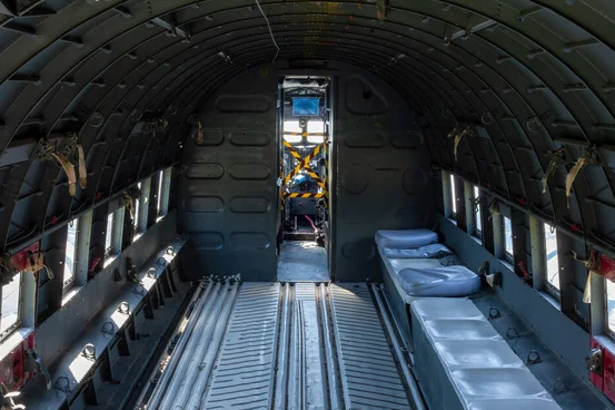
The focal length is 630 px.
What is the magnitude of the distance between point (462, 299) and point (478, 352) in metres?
1.86

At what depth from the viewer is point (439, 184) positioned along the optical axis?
42.6 ft

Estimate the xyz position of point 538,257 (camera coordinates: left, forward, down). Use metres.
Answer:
(-3.10, 8.43, 0.71)

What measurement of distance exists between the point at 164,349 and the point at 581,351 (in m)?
6.12

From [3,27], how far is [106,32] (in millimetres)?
1294

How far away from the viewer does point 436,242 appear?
12.9m

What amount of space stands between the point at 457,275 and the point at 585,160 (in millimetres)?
4494

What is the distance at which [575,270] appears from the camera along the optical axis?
24.8 ft

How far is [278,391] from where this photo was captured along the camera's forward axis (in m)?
8.60

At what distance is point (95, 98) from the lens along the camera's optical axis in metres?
7.05

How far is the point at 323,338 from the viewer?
1064 centimetres

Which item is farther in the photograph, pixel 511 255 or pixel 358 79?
pixel 358 79

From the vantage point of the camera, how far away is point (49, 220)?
7408 mm

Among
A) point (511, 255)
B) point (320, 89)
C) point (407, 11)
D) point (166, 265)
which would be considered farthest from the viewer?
point (320, 89)

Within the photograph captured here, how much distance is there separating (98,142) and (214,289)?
230 inches

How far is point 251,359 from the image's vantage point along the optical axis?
9.70m

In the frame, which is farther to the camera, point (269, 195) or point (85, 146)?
point (269, 195)

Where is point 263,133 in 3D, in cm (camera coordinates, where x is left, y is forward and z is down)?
(94, 1335, -152)

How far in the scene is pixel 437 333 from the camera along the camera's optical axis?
7.61 meters

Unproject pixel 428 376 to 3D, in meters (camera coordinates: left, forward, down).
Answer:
(-1.51, 7.82, 2.12)

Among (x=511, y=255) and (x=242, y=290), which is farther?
(x=242, y=290)

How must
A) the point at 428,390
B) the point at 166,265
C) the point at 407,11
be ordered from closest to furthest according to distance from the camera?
the point at 407,11
the point at 428,390
the point at 166,265

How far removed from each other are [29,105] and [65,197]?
2346mm
